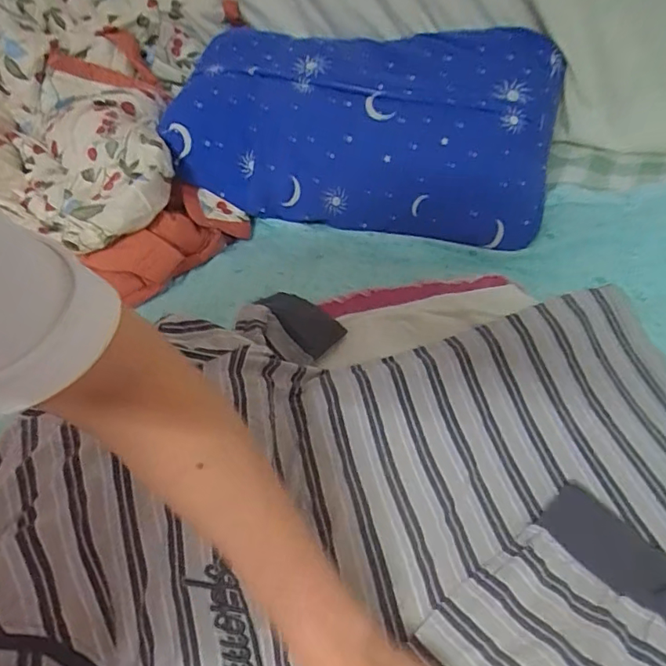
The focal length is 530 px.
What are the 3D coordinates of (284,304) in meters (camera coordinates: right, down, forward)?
(-0.060, -0.035, 0.649)

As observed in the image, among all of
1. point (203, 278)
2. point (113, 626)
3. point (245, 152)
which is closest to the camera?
point (113, 626)

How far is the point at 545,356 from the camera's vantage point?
1.768 ft

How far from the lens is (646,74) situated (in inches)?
30.72

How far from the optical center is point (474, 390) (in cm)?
51.2

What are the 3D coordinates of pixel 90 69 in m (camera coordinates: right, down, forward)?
(-0.419, -0.455, 0.911)

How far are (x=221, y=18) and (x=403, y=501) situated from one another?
3.257 ft

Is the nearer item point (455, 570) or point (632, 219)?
point (455, 570)

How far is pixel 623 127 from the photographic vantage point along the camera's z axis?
87.5 centimetres

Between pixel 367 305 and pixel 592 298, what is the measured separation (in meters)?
0.252

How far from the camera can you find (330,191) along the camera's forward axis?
0.783 meters

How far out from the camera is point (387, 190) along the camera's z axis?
2.488 feet

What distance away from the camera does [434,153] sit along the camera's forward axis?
753 mm

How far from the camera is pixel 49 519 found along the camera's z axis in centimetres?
38.8

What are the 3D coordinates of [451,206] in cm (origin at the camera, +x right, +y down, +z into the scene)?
(16.8, -17.9, 74.5)

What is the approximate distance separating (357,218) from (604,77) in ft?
1.373

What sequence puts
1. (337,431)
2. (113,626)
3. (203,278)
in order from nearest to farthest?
1. (113,626)
2. (337,431)
3. (203,278)

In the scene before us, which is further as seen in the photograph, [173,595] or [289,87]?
[289,87]

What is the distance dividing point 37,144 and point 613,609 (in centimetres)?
92.4

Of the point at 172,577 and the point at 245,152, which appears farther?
the point at 245,152

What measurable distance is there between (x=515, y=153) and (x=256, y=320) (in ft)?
1.416

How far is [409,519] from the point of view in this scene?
0.428 meters

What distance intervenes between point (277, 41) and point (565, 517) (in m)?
0.857
